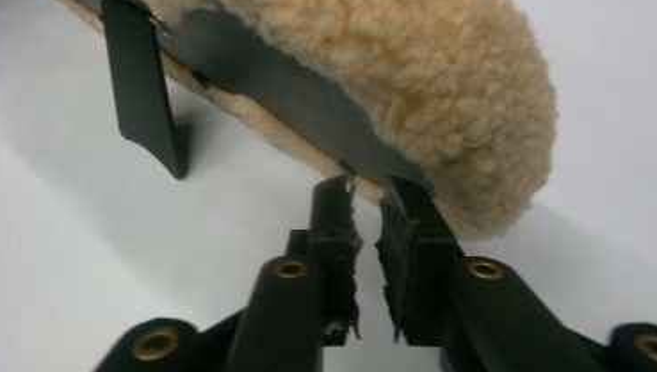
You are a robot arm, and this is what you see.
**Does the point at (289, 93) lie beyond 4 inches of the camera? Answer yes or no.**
yes

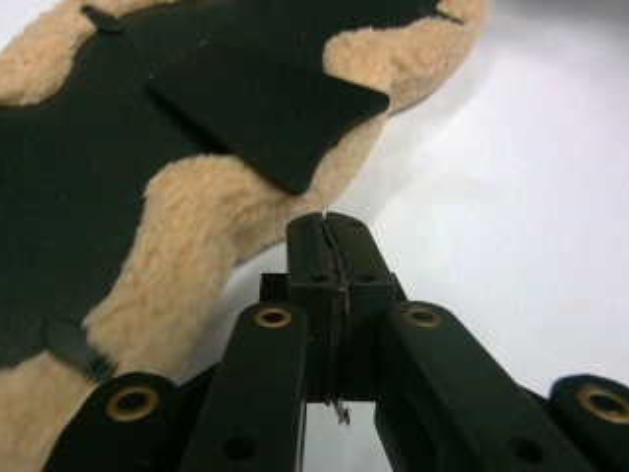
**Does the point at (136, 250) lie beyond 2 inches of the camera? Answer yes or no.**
yes

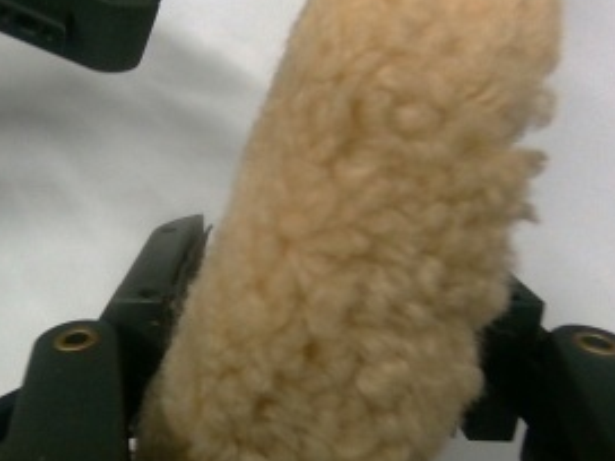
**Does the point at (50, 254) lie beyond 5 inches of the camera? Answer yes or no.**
yes

